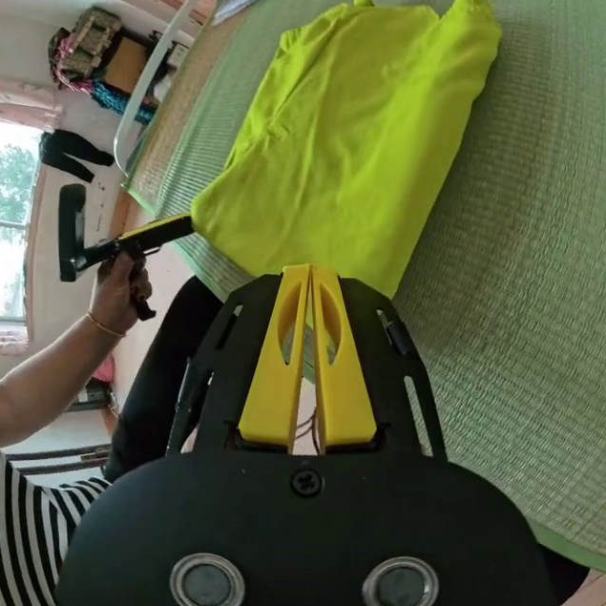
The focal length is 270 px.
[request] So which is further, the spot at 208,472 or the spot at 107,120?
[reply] spot at 107,120
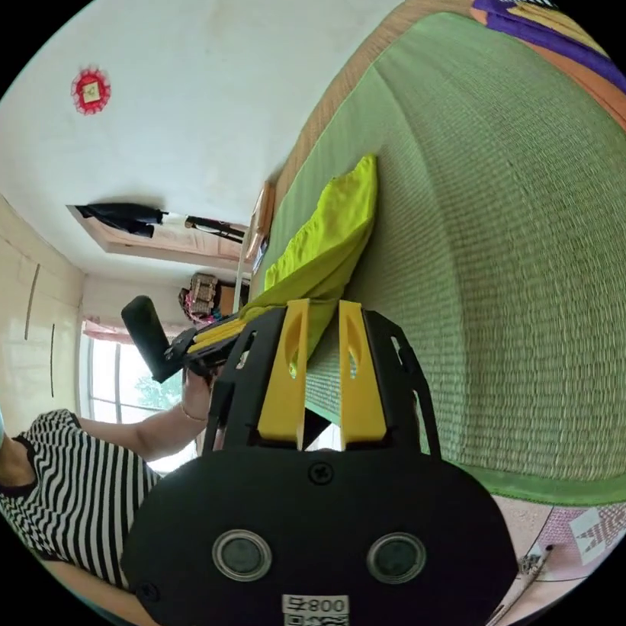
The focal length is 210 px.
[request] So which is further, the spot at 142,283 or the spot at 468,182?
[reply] spot at 142,283
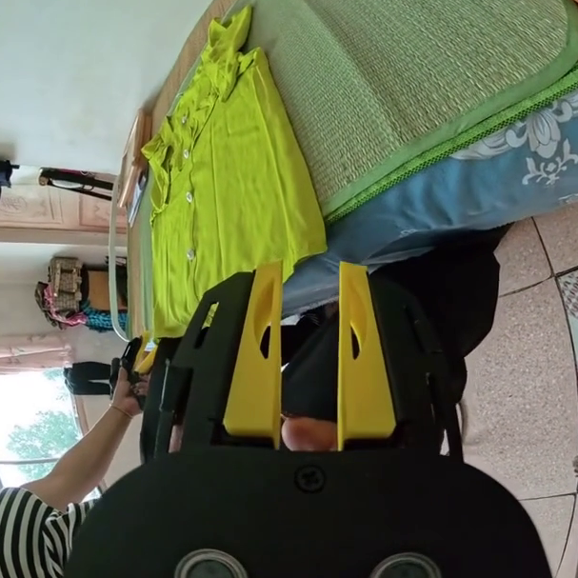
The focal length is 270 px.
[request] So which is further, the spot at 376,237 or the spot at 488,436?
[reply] spot at 488,436
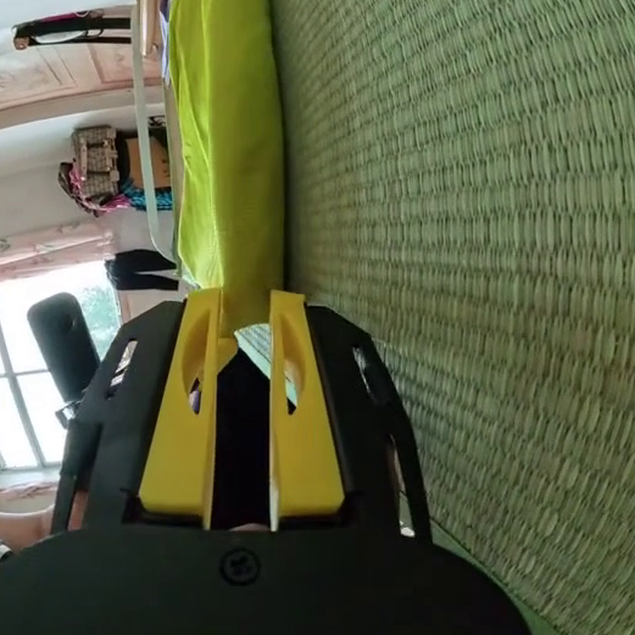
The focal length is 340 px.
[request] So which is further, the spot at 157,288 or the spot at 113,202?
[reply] spot at 157,288
